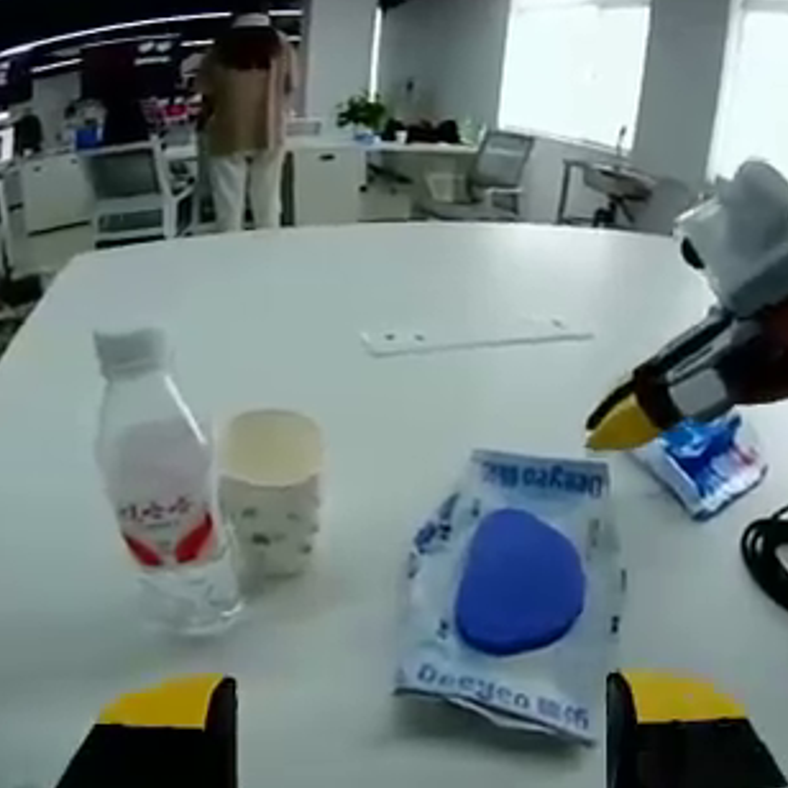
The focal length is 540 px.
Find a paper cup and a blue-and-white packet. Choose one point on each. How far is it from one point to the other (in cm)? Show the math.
Paper cup: at (267, 446), depth ≈ 29.1 cm
Blue-and-white packet: at (546, 689), depth ≈ 25.1 cm
Difference across the image ≈ 19.4 cm
Depth difference = 29.1 − 25.1 = 4.0 cm
Straight-line distance = √(difference across the image² + depth difference²) = √(19.4² + 4.0²) = 19.8 cm
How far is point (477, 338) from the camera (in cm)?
60.5
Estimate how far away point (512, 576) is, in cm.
30.7
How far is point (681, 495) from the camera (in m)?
0.384
